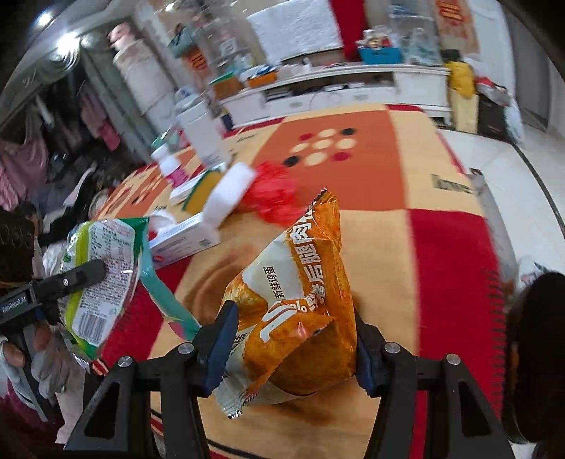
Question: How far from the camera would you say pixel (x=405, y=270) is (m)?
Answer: 0.167 m.

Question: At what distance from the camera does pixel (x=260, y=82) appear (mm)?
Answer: 1355 mm.

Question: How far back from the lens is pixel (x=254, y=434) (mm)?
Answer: 123 mm.

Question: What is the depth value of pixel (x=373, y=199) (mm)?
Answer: 227 mm.

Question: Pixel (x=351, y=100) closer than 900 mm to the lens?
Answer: No.

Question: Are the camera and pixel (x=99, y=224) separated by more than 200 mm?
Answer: No.

